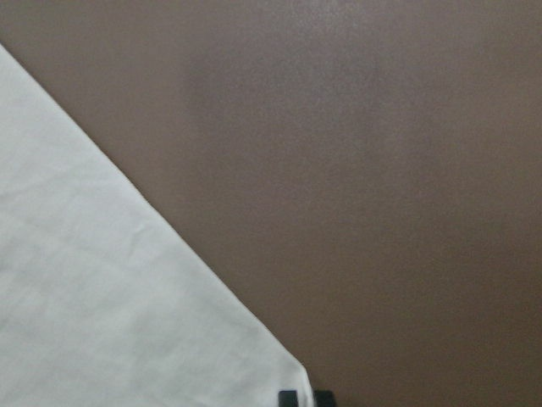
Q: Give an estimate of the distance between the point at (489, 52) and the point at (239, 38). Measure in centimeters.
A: 10.6
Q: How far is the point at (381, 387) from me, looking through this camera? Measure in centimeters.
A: 15.2
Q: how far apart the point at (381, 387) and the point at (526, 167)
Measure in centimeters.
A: 10.4
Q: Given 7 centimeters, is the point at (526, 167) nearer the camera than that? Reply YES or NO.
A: NO
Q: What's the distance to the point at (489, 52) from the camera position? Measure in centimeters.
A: 16.2
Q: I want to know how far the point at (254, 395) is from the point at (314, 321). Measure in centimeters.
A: 3.7
